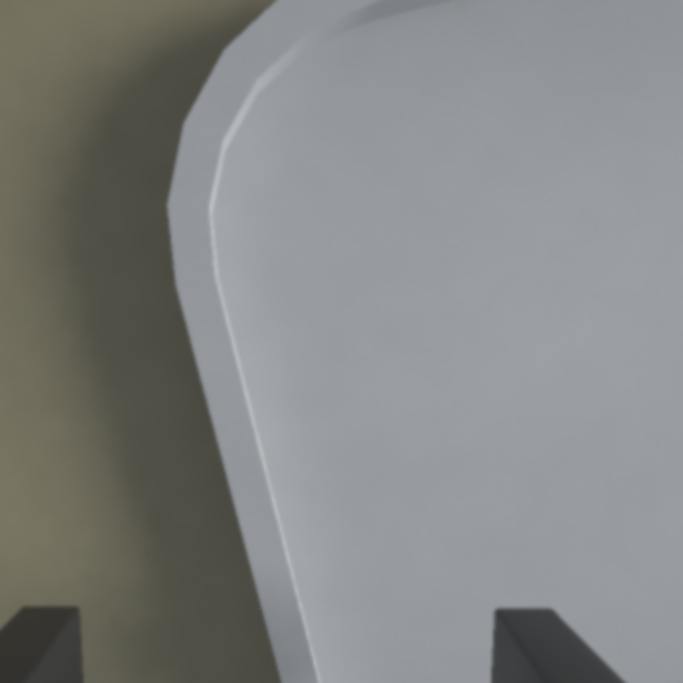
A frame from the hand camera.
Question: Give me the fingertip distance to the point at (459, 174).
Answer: 9.2 centimeters

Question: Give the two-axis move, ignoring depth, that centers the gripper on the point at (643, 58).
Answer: 6.3 centimeters right, 10.2 centimeters up

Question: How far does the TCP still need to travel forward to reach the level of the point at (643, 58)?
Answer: 3.0 centimeters

